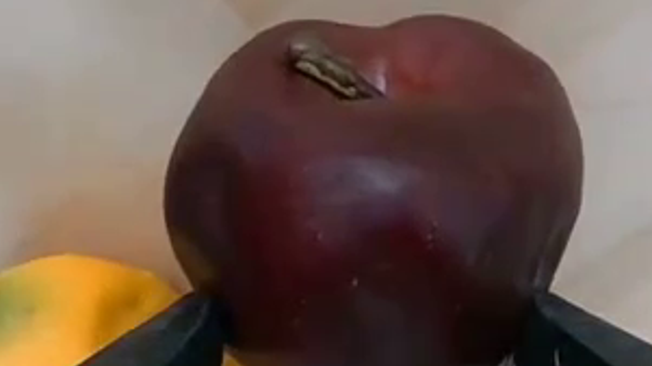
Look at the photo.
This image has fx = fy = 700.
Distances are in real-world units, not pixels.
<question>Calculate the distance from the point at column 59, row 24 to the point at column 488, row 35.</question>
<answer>about 0.078 meters</answer>
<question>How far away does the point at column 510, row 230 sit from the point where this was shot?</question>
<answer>about 0.092 meters</answer>
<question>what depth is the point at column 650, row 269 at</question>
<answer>about 0.154 meters</answer>
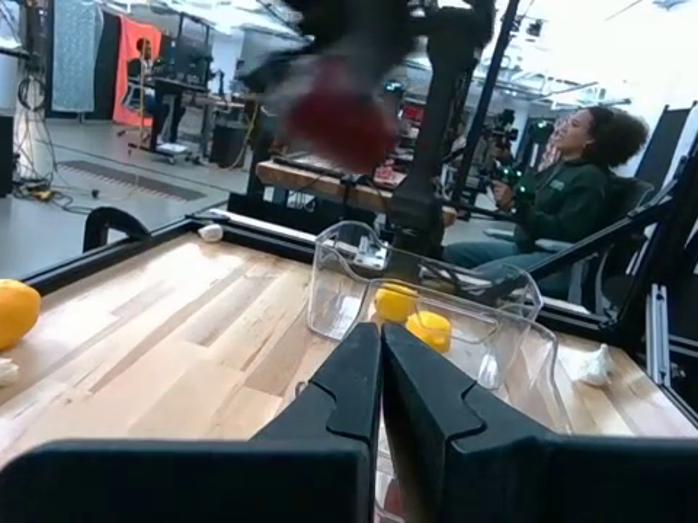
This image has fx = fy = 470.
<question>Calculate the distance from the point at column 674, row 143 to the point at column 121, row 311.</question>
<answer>about 4.169 meters</answer>
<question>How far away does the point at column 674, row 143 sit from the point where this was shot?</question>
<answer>about 3.547 meters</answer>
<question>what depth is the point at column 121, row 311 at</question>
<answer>about 0.486 meters</answer>
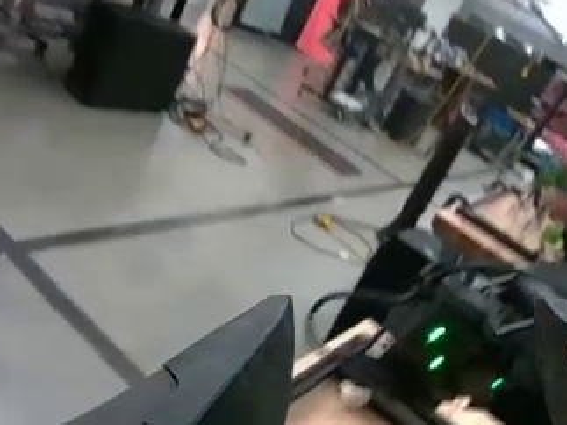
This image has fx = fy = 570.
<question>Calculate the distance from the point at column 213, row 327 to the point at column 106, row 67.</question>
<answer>about 1.860 meters</answer>
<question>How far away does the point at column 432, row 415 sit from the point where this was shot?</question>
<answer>about 0.737 meters</answer>
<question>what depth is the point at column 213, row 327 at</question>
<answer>about 2.218 meters</answer>
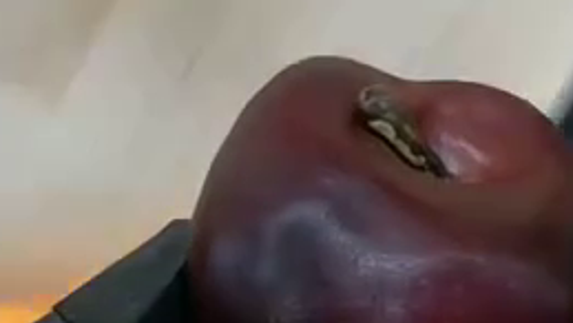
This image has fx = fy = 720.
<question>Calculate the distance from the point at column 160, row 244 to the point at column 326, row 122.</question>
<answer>about 0.028 meters</answer>
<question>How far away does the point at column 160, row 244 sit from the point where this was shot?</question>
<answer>about 0.095 meters</answer>
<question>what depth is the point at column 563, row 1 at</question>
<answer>about 0.222 meters</answer>
